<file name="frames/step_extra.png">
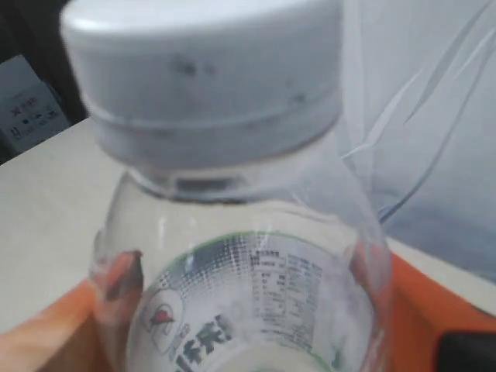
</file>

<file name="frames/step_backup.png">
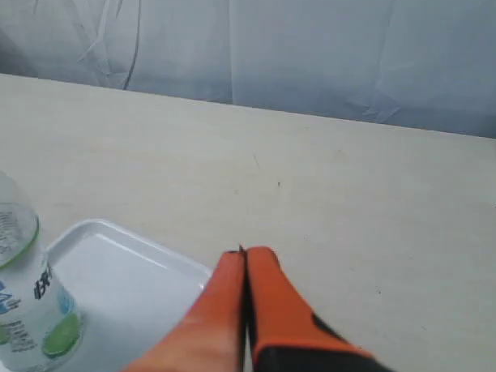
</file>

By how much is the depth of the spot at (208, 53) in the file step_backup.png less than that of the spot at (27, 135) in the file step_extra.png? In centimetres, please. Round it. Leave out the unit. 84
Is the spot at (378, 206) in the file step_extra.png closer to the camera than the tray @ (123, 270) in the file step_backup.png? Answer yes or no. no
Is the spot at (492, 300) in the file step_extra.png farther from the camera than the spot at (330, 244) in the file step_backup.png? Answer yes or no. no
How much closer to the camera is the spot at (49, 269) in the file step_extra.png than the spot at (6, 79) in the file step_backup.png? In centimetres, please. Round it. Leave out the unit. 24
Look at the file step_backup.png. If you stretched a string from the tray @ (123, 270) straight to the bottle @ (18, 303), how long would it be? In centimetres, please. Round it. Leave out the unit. 15
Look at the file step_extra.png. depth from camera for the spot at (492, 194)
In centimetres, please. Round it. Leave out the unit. 39
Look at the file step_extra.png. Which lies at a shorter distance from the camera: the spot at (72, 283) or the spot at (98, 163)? spot at (72, 283)
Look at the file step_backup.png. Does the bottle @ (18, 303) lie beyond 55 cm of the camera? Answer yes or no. no
